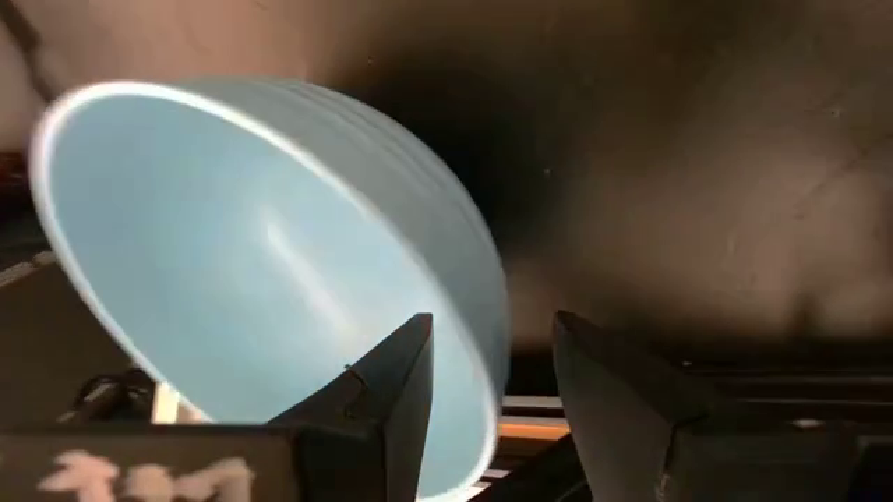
> Say whether the light blue bowl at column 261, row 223 is left of the gripper.
Yes.
> Looking at this photo, what's the depth of the light blue bowl? (Unit: inches) Just the number.
6.8
